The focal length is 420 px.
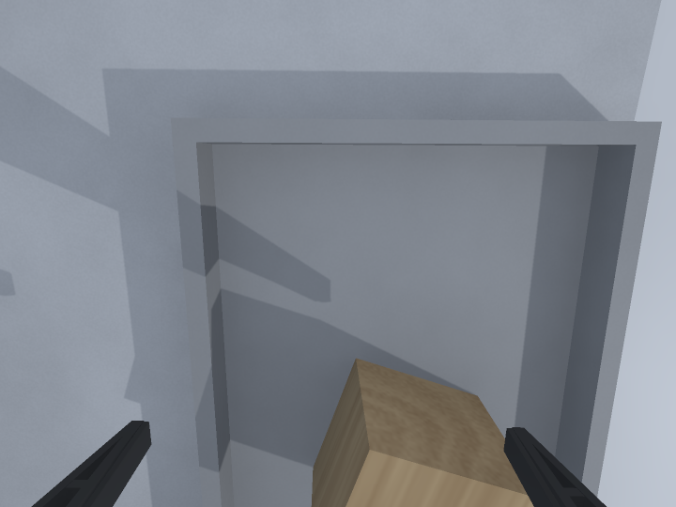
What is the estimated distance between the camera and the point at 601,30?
4.85 inches

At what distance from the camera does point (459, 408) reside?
13.2cm

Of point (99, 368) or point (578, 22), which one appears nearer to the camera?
point (578, 22)

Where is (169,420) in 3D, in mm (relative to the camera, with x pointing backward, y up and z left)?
(-148, -59, 60)

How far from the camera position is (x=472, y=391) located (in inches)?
5.74

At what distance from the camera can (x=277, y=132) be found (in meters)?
0.109

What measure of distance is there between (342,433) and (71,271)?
0.330 feet

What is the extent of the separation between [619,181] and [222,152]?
0.116 metres

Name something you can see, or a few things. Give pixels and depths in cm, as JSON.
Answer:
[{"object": "cube", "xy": [411, 447], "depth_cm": 10.4}, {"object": "tray", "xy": [403, 278], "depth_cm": 13.6}]

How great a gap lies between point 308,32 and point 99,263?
0.097m

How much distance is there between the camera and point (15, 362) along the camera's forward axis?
14.2 cm

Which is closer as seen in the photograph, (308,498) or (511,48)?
(511,48)

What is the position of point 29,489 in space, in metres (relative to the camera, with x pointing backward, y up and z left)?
(-0.153, -0.087, 0.113)

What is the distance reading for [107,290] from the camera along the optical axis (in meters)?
0.137

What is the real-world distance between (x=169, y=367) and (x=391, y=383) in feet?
0.249

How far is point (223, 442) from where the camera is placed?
13.8 centimetres

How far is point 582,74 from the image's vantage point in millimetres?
126

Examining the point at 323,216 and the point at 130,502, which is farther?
the point at 130,502
